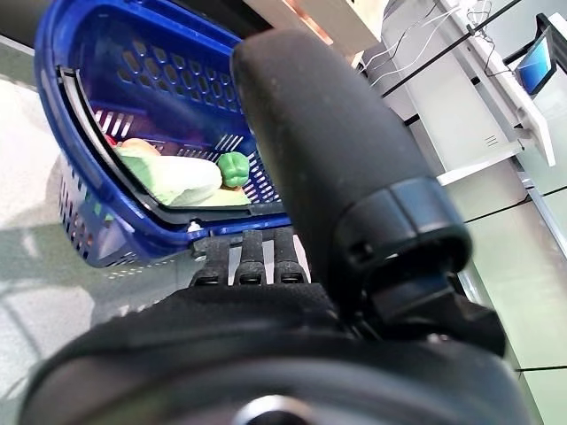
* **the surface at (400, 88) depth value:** 204.1 cm
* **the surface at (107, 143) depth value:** 21.6 cm
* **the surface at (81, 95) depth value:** 21.5 cm
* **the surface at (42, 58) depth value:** 21.0 cm
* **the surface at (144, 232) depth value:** 21.5 cm
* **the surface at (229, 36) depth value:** 40.6 cm
